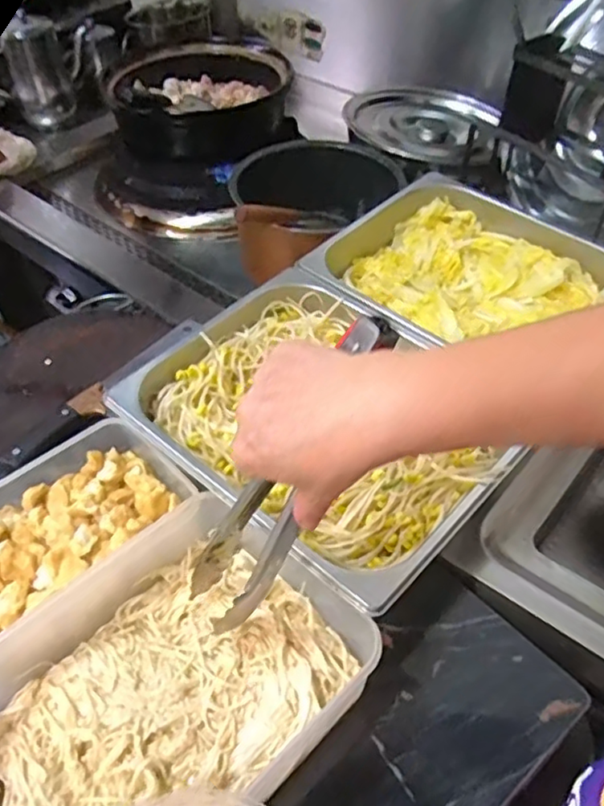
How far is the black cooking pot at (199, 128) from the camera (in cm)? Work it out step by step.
Edges: (106, 96), (288, 96)
True span ≈ 31.3 cm
Span in the image = 288 − 106 = 182 px
Focal length ≈ 620 px
Depth = focal length × true span / span in the image = 620 × 31.3 / 182 = 106.6 cm
